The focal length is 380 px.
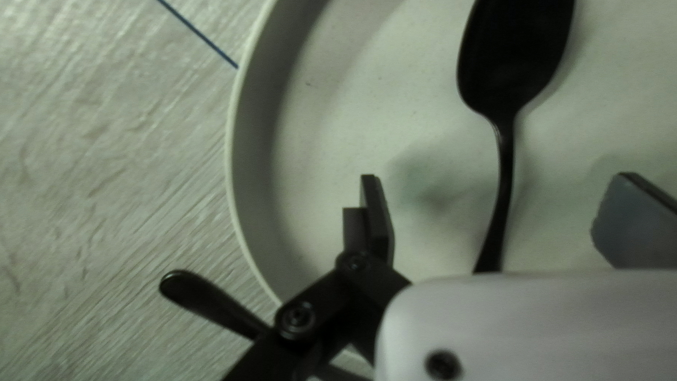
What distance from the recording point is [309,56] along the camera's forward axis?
14.6cm

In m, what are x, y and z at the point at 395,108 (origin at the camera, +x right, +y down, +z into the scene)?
(0.026, -0.033, 0.160)

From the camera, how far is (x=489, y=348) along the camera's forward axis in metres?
0.07

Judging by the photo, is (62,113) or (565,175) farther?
(565,175)

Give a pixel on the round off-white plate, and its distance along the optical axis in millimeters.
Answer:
[316,142], 164 millimeters

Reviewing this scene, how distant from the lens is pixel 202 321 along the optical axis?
0.713 ft

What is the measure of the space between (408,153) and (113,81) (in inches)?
4.90

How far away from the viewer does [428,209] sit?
18.7 cm

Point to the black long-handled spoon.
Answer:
(514, 64)

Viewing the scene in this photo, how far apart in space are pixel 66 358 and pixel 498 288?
25.2cm

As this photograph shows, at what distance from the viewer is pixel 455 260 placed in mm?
206

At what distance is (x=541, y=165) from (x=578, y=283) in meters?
0.11

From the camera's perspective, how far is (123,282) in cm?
19.8

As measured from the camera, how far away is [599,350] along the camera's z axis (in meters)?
0.07

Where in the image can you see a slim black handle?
(212,303)

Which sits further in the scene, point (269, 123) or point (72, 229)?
point (72, 229)

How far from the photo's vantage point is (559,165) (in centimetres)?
18.1

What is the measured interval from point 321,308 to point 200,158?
9.7 centimetres

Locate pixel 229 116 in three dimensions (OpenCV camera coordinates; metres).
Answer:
(-0.036, -0.025, 0.132)

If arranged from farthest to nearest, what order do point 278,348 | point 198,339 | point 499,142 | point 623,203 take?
point 198,339, point 499,142, point 623,203, point 278,348
